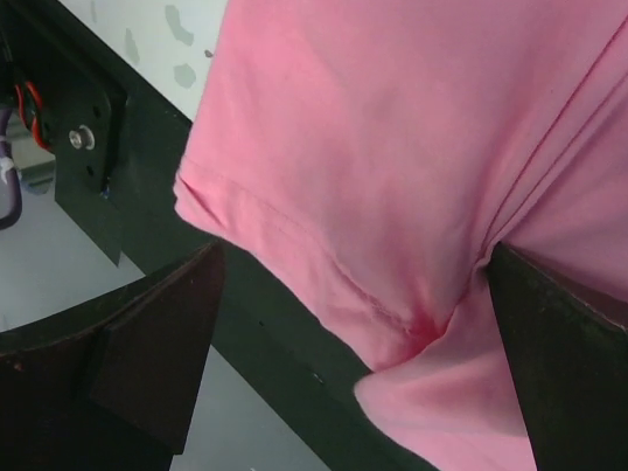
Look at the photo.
The sideways correction needed to align the end effector with the pink t-shirt at <445, 85> is 1.0 in right.
The pink t-shirt at <445, 85> lies ahead of the gripper tips, along the gripper axis, by 1.1 in.
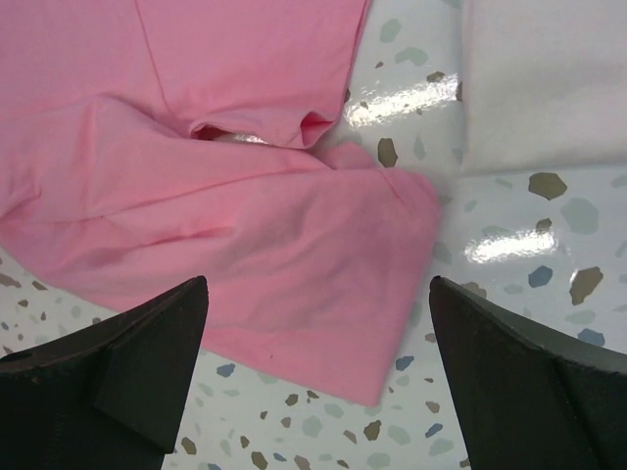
The sideways correction needed to align the end effector with the pink cloth at <120, 208> is 6.0 in left.
The pink cloth at <120, 208> lies ahead of the gripper tips, along the gripper axis, by 4.9 in.
